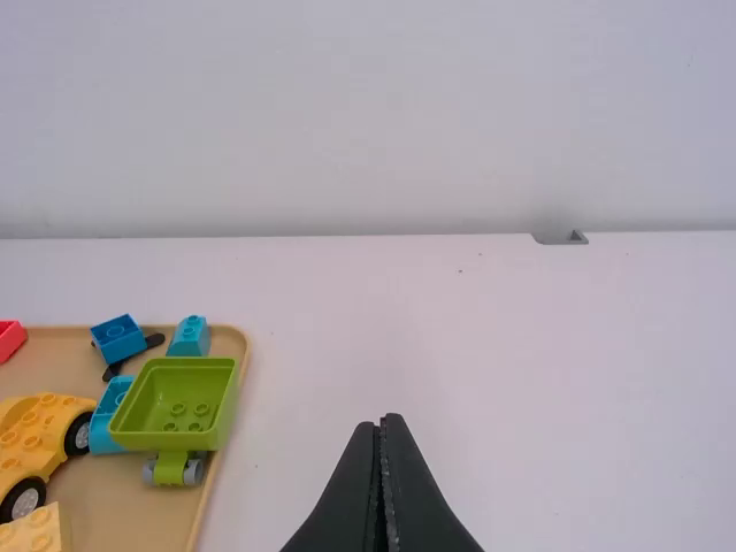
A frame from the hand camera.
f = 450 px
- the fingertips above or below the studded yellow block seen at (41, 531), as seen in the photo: above
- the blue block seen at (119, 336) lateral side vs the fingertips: left
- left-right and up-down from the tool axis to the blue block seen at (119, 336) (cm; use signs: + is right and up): -20.9, -12.6
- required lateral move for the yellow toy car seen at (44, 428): left
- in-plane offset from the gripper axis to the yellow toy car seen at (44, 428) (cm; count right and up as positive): -21.3, -13.6
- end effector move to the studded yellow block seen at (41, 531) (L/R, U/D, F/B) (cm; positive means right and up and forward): -17.9, -15.1, +8.4
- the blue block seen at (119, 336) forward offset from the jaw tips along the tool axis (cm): 23.2
